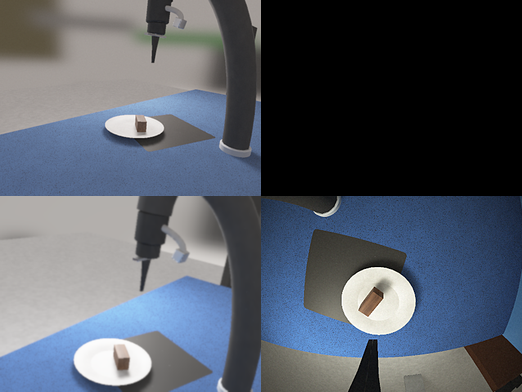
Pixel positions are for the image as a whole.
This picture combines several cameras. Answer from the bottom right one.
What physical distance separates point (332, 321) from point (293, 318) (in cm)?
18.4

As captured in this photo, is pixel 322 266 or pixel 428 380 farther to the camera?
pixel 428 380

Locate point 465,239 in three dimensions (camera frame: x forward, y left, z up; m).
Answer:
(0.331, -0.237, 0.170)

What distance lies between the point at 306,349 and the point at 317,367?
166.6 cm

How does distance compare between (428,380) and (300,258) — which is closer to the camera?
(300,258)

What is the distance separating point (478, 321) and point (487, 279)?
0.181 m

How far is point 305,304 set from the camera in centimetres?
38.3

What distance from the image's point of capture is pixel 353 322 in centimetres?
39.4

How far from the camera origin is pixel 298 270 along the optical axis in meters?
0.340

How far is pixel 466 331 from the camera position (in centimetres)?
46.1

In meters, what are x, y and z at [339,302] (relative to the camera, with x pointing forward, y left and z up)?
(0.386, 0.166, -0.029)

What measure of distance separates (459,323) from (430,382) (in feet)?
6.717

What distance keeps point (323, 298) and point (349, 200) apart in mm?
311

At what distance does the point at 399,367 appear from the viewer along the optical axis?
5.179 ft

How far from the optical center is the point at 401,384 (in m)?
1.764

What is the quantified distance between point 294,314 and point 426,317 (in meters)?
0.499

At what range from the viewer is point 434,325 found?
0.435 meters

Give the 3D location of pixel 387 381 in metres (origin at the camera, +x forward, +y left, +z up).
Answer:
(1.708, 0.052, -1.391)

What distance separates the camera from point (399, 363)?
1.539 m

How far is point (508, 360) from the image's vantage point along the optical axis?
86.5 centimetres
